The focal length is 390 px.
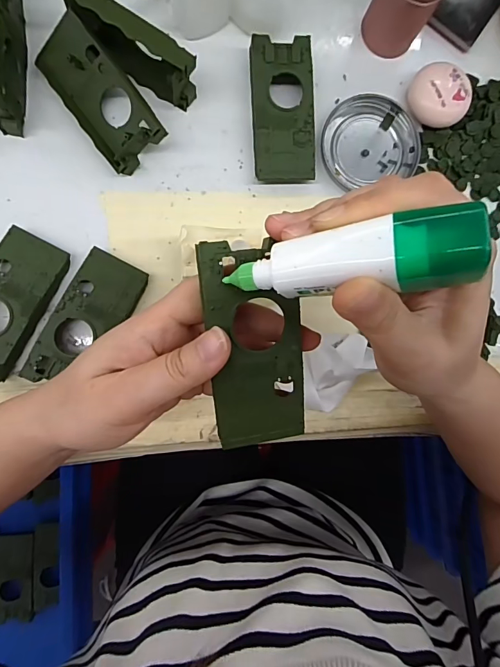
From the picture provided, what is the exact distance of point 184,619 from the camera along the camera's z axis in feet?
0.807

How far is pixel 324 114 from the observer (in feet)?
1.024

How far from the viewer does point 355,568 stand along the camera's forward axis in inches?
11.74

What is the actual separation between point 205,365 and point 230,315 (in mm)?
26

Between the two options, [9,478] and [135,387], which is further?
[9,478]

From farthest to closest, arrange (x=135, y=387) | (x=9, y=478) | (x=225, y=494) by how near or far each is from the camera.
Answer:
1. (x=225, y=494)
2. (x=9, y=478)
3. (x=135, y=387)

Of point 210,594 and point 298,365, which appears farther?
point 210,594

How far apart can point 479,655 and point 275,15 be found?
43.4cm

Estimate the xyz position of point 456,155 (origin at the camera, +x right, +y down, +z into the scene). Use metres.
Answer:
(0.171, -0.147, 0.326)

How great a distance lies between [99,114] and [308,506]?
0.451 metres

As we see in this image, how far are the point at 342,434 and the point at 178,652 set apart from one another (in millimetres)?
180

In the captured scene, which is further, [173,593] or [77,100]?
[77,100]

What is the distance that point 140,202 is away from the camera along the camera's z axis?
0.304 meters

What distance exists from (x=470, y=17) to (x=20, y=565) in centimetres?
73.2

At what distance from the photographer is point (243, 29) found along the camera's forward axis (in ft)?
1.011

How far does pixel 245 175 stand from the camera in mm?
312

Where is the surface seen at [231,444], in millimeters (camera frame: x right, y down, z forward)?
(-10, 58, 206)

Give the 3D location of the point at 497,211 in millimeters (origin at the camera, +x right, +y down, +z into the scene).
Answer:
(209, -104, 334)

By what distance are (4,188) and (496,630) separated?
1.496 feet

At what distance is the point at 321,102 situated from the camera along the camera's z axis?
1.033ft

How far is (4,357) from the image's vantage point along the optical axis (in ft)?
0.900

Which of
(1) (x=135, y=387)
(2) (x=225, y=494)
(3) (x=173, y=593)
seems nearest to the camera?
(1) (x=135, y=387)

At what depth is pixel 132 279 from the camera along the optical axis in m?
0.290
